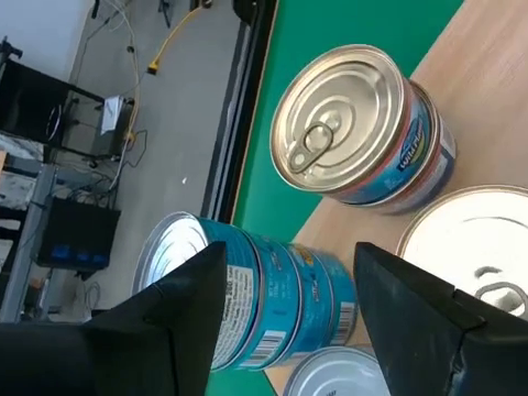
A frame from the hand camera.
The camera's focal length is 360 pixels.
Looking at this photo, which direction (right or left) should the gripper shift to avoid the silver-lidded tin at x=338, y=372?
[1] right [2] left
2
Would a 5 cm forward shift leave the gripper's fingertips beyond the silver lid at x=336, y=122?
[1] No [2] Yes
1
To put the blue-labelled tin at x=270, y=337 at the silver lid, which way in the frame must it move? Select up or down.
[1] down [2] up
2
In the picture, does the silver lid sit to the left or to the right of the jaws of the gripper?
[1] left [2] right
2
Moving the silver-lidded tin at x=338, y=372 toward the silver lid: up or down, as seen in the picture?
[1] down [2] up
2
